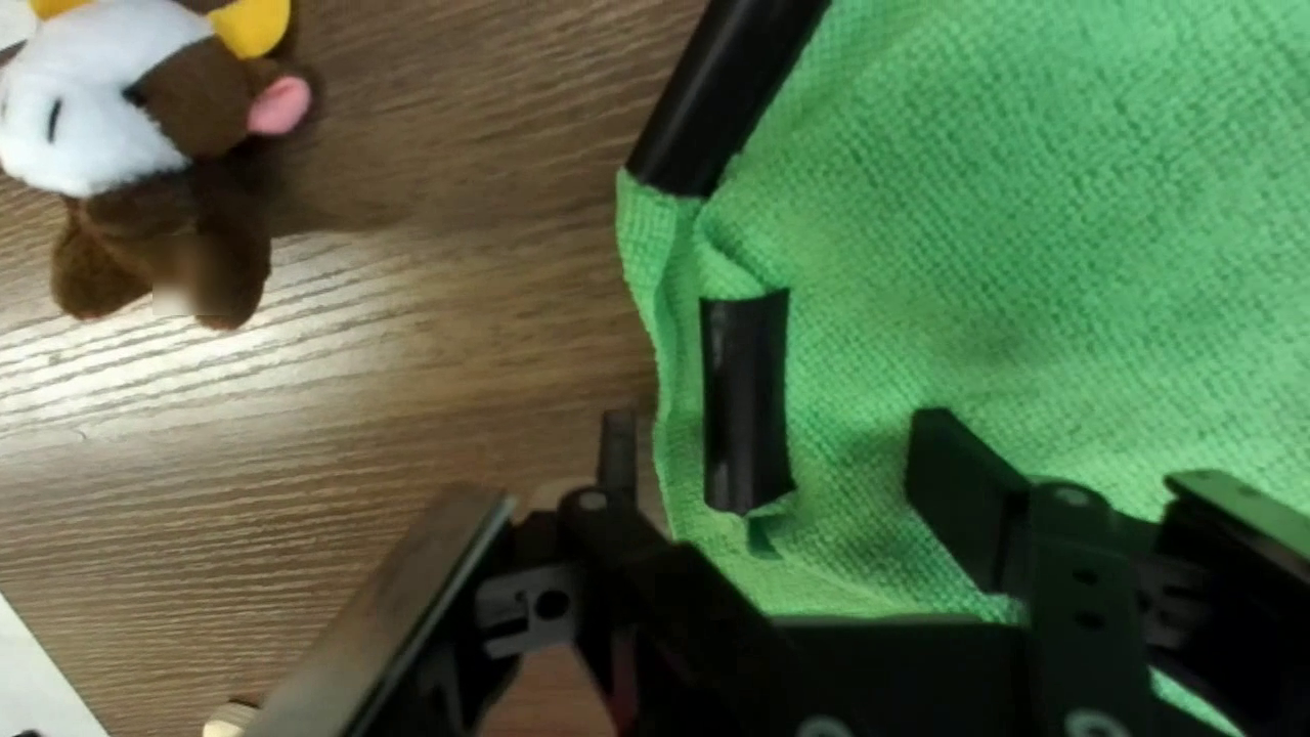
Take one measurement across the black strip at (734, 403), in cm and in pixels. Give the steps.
Actual size ≈ 1.6 cm
Edges: (704, 404), (783, 402)
Apparent size = sqrt((783 - 704)^2 + (404 - 402)^2) = 79 px
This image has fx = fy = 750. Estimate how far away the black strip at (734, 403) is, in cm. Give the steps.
Distance from the camera = focal length * actual size / apparent size = 750 * 1.6 / 79 = 15.2 cm
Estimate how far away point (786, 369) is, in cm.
15.7
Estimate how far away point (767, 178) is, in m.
0.14
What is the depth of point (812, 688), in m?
0.07
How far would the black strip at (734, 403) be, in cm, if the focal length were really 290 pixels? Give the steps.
Distance from the camera = focal length * actual size / apparent size = 290 * 1.6 / 79 = 5.9 cm
